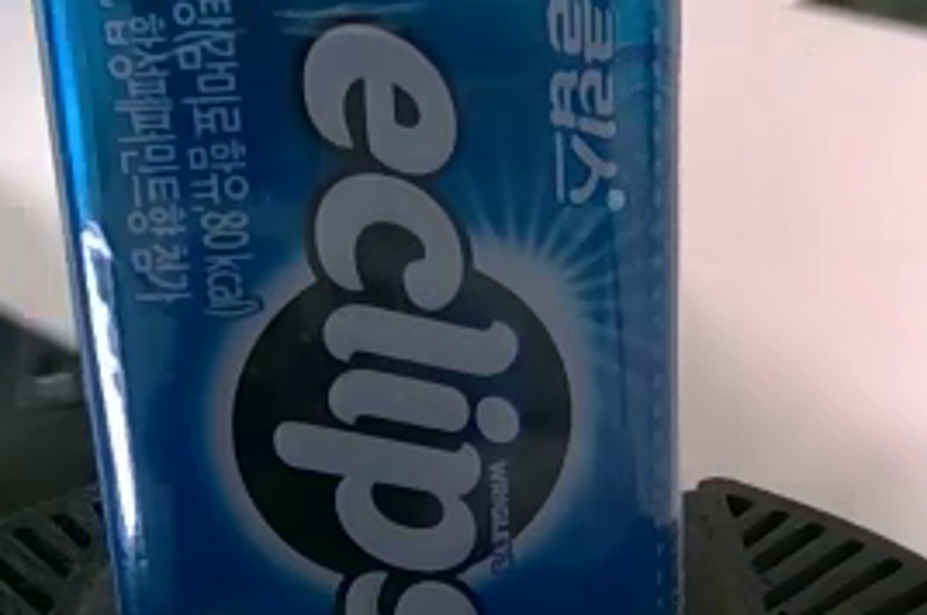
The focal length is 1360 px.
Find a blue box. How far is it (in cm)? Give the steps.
Location: (364, 63)
Opposite edges: (96, 413), (673, 405)
Apparent size = sqrt((673 - 96)**2 + (413 - 405)**2) = 577 px
Real size ~ 3.6 cm
Depth = focal length * real size / apparent size = 1360 * 3.6 / 577 = 8.5 cm
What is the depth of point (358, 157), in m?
0.080
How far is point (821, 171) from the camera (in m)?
0.314
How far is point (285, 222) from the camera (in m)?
0.080
